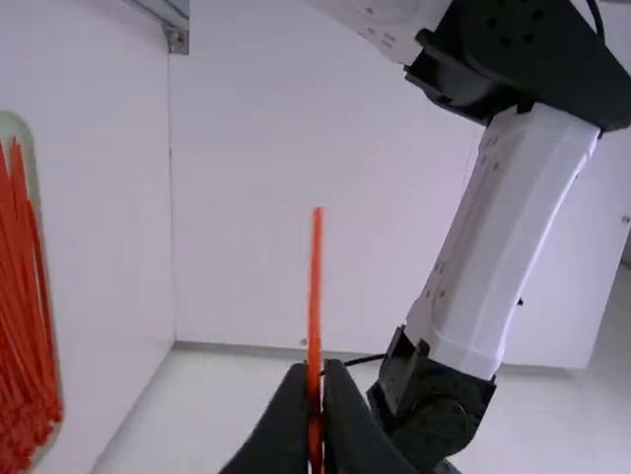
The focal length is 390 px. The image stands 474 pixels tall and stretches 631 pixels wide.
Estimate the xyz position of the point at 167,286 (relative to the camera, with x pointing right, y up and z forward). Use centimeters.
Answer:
(-31.6, -9.6, 81.6)

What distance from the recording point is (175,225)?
0.812 meters

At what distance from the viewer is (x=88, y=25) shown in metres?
0.463

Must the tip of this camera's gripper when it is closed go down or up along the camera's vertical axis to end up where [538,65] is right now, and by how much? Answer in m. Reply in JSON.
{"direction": "up", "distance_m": 0.136}

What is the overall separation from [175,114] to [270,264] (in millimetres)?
356

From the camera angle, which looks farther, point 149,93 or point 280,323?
point 280,323

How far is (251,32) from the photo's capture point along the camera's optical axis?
70.8 cm

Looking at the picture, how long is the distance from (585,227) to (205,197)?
809mm

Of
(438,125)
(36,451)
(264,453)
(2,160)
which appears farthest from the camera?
(438,125)

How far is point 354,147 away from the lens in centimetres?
77.2

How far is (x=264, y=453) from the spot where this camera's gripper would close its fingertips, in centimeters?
4.0

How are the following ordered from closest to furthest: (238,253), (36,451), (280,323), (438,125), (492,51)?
(492,51) → (36,451) → (438,125) → (238,253) → (280,323)

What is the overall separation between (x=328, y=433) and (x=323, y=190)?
74.5 cm

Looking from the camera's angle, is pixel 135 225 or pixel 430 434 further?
pixel 135 225

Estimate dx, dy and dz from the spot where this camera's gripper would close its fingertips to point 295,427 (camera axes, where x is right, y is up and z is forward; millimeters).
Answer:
(-4, 4, -31)

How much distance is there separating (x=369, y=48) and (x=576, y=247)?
0.611m

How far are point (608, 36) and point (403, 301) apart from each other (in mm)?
650

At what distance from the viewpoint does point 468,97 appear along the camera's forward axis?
282 millimetres

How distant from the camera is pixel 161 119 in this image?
2.320 feet

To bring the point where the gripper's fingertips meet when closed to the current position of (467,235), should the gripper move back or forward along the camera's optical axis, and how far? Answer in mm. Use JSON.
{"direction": "forward", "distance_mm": 171}

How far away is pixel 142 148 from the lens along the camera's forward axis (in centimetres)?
64.2

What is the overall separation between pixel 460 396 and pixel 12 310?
1.325 ft

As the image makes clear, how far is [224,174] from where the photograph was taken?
0.783 m

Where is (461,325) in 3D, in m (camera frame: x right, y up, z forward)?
(0.096, -0.056, 0.256)

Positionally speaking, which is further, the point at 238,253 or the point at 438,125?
the point at 238,253

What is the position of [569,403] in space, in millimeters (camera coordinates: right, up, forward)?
(566, -362, 857)

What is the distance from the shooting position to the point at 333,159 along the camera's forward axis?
0.779 meters
